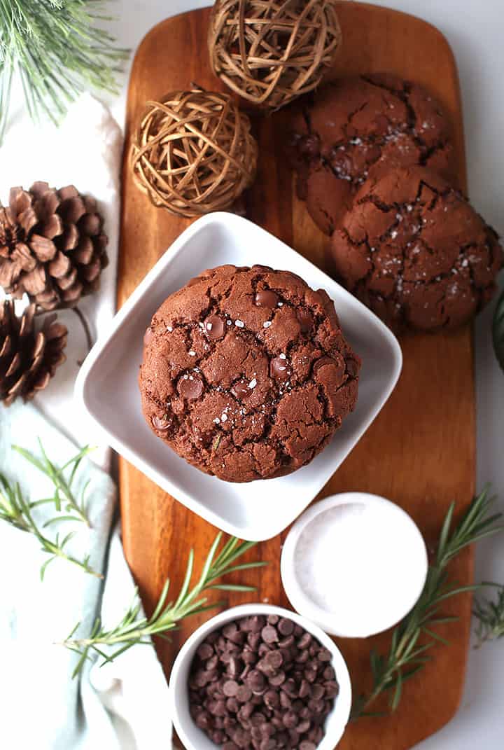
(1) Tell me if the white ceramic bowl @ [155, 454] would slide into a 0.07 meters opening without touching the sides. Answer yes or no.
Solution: No
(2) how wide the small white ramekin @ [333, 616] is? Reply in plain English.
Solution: My estimate is 0.065 meters.
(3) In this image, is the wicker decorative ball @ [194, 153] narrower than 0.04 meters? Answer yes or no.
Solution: No
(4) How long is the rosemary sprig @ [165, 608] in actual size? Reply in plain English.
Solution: Approximately 0.099 meters.
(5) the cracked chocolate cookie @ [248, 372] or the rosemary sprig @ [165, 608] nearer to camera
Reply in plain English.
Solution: That would be the cracked chocolate cookie.
